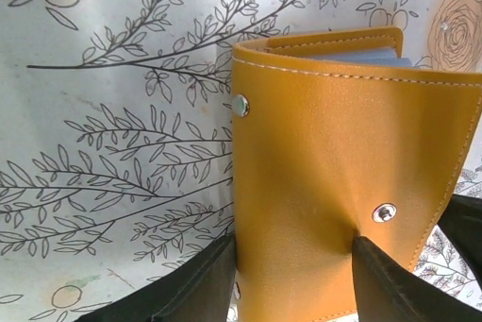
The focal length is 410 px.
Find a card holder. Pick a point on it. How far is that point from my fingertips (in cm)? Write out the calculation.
Where the fingertips would meet: pixel (293, 241), depth: about 14.9 cm
Card holder: pixel (354, 129), depth: about 12.0 cm
Ahead = object depth - fingertip depth = 12.0 - 14.9 = -2.9 cm
Right of the fingertips: about 1.8 cm
Down from the fingertips: about -3.7 cm
Distance = sqrt(ahead^2 + right^2 + down^2) = sqrt((-2.9)^2 + 1.8^2 + (-3.7)^2) = 5.0 cm
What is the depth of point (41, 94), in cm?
10.0
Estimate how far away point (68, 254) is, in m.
0.120
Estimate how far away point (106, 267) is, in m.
0.128
